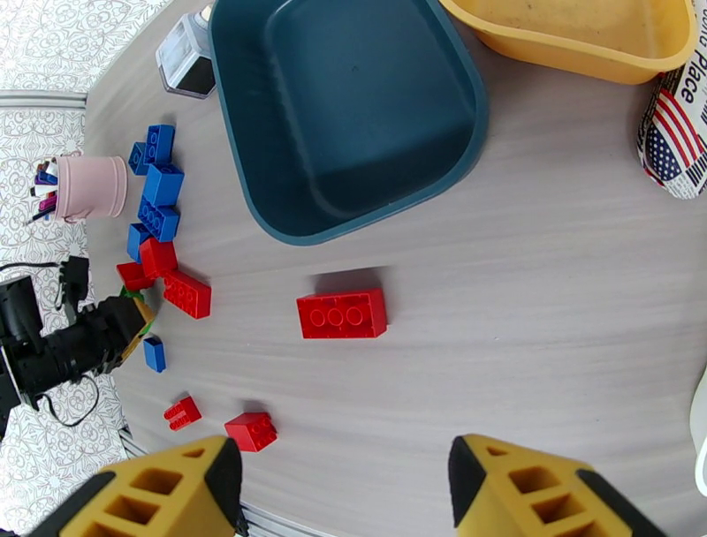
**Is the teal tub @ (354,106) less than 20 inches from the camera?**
yes

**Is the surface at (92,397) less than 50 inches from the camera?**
yes

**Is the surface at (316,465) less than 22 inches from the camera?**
yes

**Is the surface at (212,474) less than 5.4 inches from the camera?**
yes

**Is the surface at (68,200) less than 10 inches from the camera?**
no

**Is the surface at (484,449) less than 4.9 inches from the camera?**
yes

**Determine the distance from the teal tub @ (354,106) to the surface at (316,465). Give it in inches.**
roughly 12.6 inches

